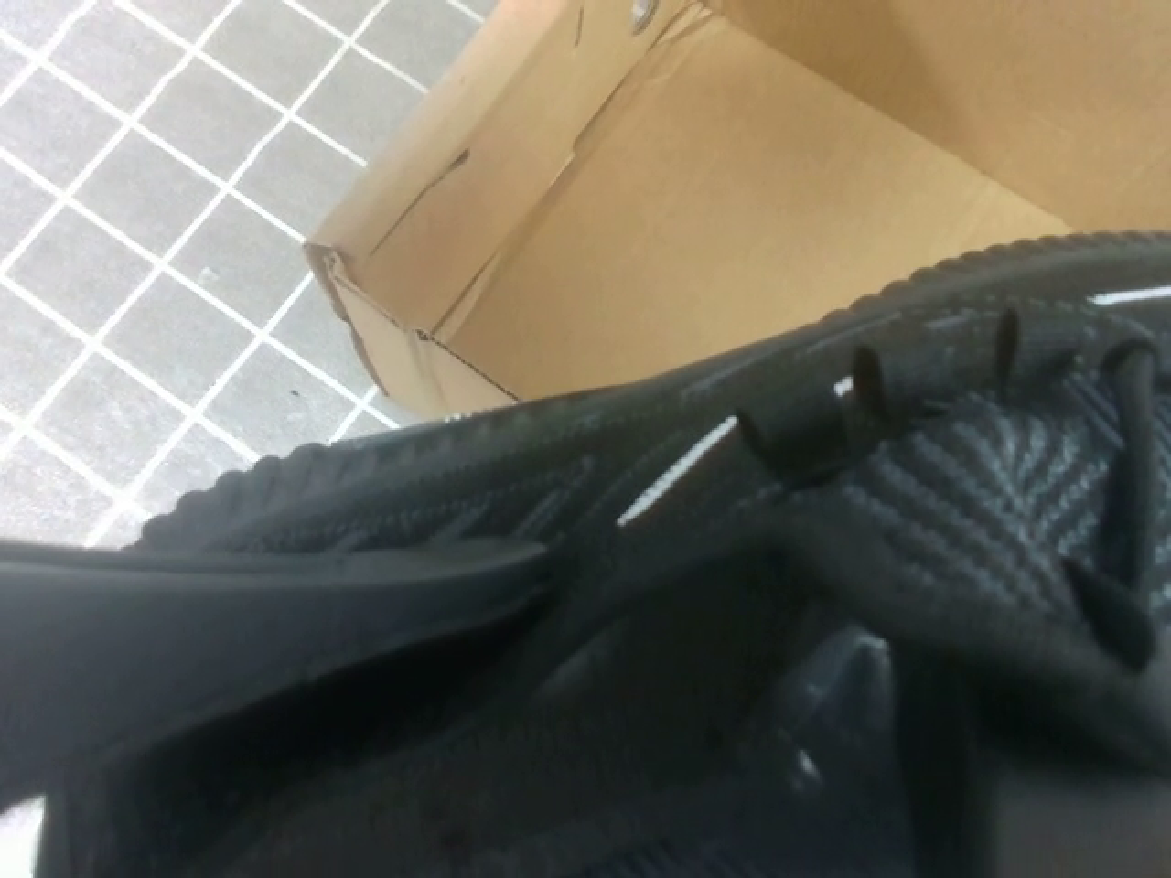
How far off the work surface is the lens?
0.395 m
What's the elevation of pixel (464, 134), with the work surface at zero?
0.116 m
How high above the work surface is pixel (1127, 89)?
0.093 m
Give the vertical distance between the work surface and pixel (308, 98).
0.000 m
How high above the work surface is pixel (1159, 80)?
0.102 m
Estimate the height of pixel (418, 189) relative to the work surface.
0.117 m
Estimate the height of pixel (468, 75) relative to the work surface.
0.132 m
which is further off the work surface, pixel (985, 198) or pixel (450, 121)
pixel (450, 121)
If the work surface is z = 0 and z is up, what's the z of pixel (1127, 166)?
0.062 m
